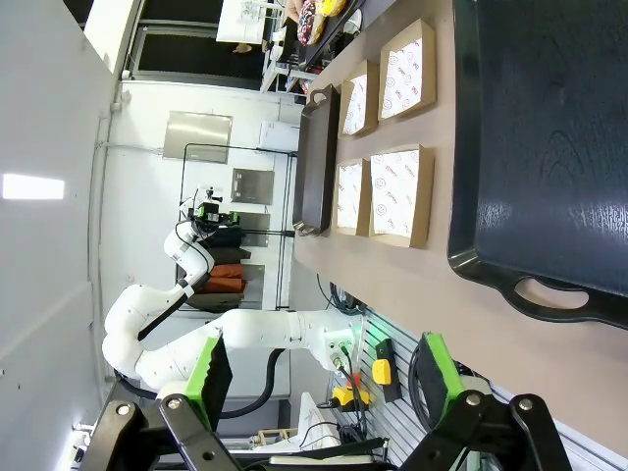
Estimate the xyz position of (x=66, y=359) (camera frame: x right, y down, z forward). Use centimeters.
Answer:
(-238.7, 111.6, 270.1)

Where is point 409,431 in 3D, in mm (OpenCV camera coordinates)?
(214, 424, 707)

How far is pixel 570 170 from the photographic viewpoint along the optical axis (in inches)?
10.18

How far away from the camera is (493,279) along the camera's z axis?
0.335 meters

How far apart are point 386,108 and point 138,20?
486.5 cm

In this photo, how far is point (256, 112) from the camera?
14.126 ft

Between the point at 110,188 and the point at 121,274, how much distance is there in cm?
104.9

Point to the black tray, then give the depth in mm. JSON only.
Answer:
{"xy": [549, 137], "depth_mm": 280}

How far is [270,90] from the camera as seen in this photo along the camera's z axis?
4311mm

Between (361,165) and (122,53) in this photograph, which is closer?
(361,165)

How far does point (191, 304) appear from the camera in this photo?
4008 mm

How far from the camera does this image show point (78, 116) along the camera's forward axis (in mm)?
2758

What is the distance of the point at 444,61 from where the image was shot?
0.439 m

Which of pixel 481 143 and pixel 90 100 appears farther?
pixel 90 100

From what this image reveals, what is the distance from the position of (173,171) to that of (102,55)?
1773 millimetres

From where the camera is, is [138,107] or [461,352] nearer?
[461,352]

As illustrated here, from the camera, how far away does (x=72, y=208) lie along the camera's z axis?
9.562ft

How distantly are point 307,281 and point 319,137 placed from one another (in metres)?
3.080
